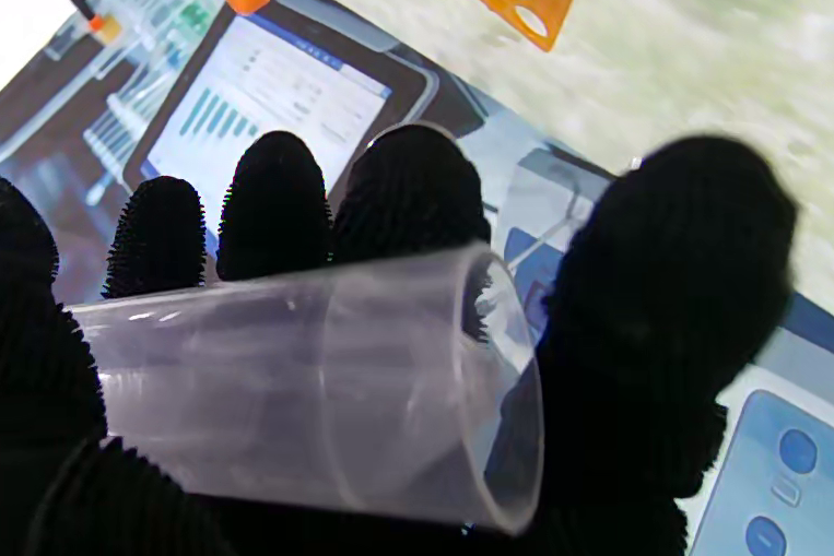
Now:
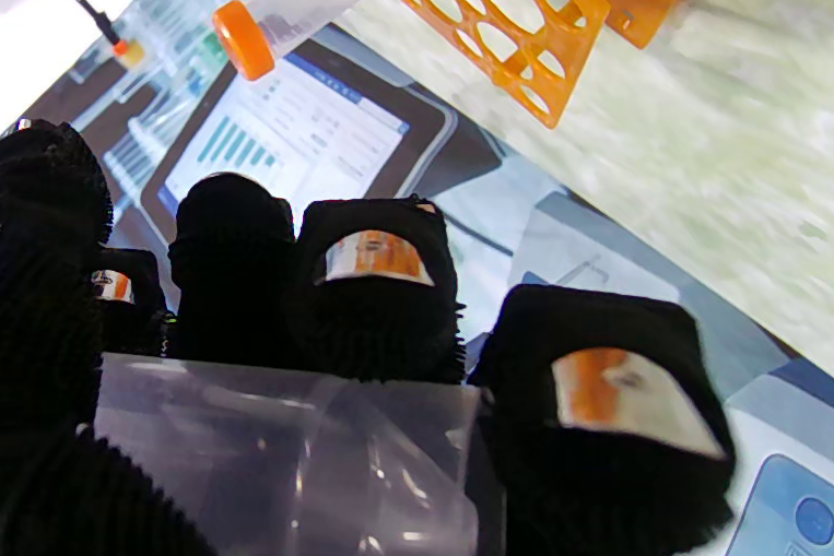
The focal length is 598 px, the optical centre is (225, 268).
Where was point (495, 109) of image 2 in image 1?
[480, 60]
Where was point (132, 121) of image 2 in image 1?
[111, 98]
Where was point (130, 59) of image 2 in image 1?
[107, 34]
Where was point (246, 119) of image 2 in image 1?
[227, 90]
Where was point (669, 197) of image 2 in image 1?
[656, 132]
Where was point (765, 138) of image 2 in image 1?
[755, 53]
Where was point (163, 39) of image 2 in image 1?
[139, 13]
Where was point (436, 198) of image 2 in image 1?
hidden
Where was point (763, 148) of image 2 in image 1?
[753, 64]
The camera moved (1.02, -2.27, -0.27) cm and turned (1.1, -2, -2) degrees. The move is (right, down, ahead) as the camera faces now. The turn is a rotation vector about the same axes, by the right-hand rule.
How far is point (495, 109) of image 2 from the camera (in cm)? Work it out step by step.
In image 1: (480, 60)
Lens distortion: small
Without the rotation = (480, 60) rotated by (-1.1, 2, 2) degrees = (510, 79)
Parallax in y = 79 - 109 = -30 px
Pixels from centre = 79 - 268 = -189 px
Depth = (focal length * move down - pixels from centre * move ahead) / parallax = (598 * (-2.27) - (-189) * (-0.27)) / (-30) = (-1357.46 - 51.03) / (-30) = -1408.49 / (-30) = 46.9 cm
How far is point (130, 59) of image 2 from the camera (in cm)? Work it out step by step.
In image 1: (107, 34)
Lens distortion: small
Without the rotation = (107, 34) rotated by (-1.1, 2, 2) degrees = (137, 45)
Parallax in y = 45 - 59 = -14 px
Pixels from centre = 45 - 268 = -223 px
Depth = (focal length * move down - pixels from centre * move ahead) / parallax = (598 * (-2.27) - (-223) * (-0.27)) / (-14) = (-1357.46 - 60.21) / (-14) = -1417.67 / (-14) = 101.3 cm
